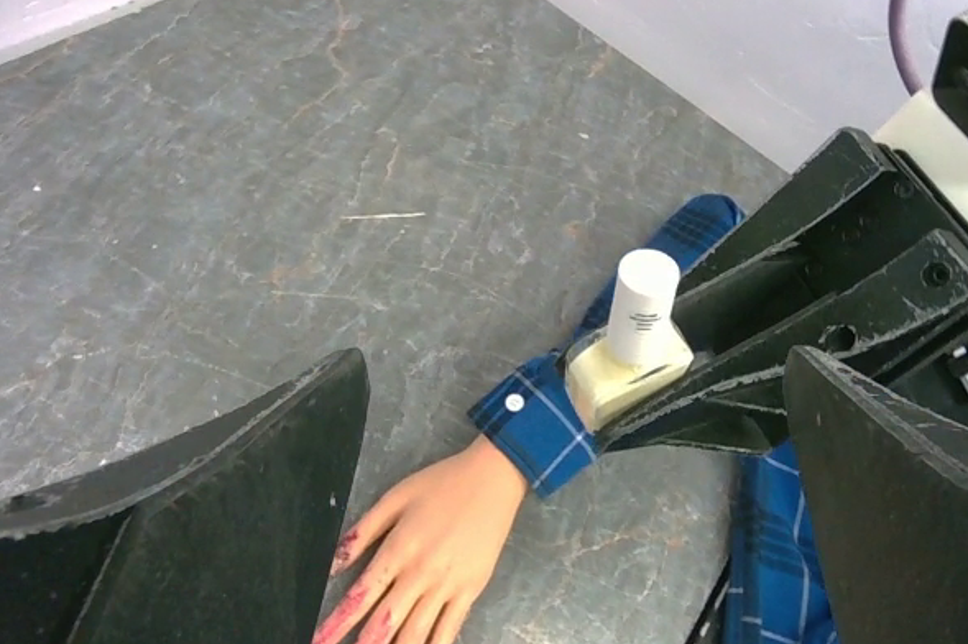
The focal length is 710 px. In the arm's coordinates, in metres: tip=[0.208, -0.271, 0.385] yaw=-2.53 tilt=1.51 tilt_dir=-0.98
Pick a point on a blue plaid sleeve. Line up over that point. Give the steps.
Blue plaid sleeve: at (525, 414)
Going straight down, the gripper lands at: (423, 640)
Error right in the picture ≈ 0.050 m
Error up in the picture ≈ 0.139 m
Picture right, in the arm's axes = (cos(yaw), sin(yaw)) = (cos(-2.53), sin(-2.53)) = (-0.819, -0.574)
Picture up, in the arm's axes = (-sin(yaw), cos(yaw)) = (0.574, -0.819)
Move = error right × picture right + error up × picture up = 0.050 × (-0.819, -0.574) + 0.139 × (0.574, -0.819) = (0.039, -0.143) m
Goal = tip + move = (0.208, -0.271) + (0.039, -0.143) = (0.247, -0.414) m
Distance to move = √(0.039² + (-0.143)²) = 0.148 m
Lined up to begin with (within 0.02 m)? 0.148 ≥ 0.02, so no
